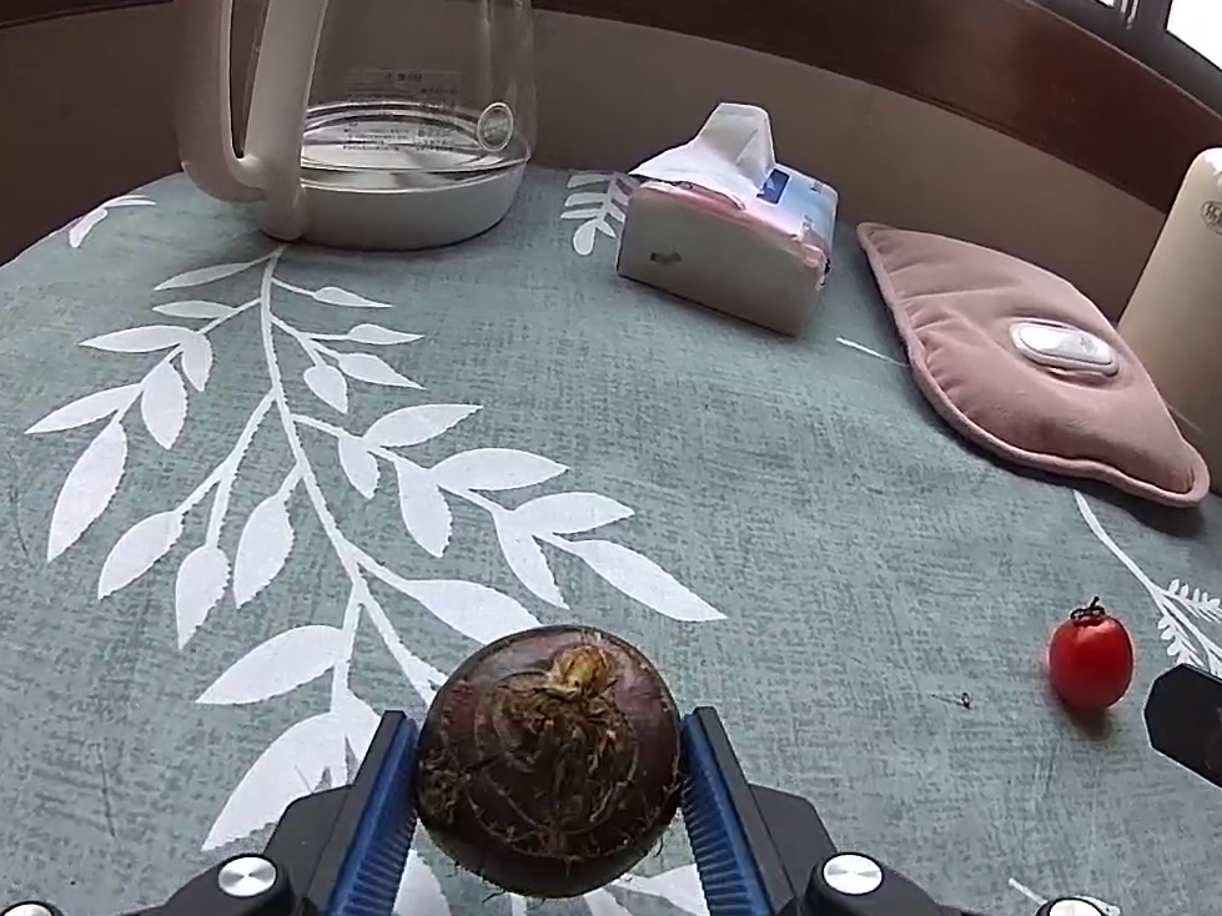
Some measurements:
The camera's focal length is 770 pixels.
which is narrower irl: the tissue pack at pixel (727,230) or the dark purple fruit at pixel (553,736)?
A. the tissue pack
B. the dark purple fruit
B. the dark purple fruit
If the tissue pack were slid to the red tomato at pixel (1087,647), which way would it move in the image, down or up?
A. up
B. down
B. down
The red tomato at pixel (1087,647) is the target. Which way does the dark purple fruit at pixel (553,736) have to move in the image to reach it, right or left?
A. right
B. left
A. right
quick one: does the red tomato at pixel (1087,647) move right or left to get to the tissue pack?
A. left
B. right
A. left
